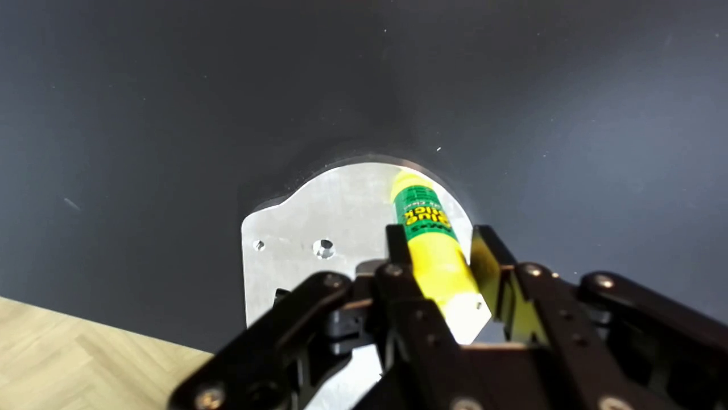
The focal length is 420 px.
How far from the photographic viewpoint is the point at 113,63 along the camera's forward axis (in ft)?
0.91

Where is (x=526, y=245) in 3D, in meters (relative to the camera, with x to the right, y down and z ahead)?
(0.114, 0.027, 0.296)

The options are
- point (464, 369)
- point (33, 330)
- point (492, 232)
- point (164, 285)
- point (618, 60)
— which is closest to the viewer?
point (464, 369)

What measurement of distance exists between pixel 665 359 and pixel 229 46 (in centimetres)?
26.7

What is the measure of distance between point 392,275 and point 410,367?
45 millimetres

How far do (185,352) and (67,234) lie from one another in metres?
1.20

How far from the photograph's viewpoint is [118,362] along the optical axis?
141.9cm

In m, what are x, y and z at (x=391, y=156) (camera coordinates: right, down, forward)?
(0.017, -0.034, 0.281)

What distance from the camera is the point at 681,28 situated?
23.8 cm

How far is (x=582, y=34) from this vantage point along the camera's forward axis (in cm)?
24.3

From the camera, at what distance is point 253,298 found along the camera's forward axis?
1.056ft

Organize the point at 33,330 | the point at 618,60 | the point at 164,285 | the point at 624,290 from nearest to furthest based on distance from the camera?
the point at 624,290 → the point at 618,60 → the point at 164,285 → the point at 33,330

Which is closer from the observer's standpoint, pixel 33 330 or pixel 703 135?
pixel 703 135

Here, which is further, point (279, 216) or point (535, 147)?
point (279, 216)

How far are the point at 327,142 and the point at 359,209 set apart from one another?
5.1 centimetres

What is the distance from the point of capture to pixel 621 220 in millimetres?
282

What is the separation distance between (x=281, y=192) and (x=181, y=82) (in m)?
0.10

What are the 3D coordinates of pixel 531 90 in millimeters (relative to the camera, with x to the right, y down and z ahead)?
(102, -72, 258)

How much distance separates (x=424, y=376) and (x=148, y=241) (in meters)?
0.31

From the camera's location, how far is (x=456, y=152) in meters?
0.28

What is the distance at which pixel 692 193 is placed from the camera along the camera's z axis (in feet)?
0.89

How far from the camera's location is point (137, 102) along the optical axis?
28.4 cm

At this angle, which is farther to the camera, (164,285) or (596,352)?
(164,285)
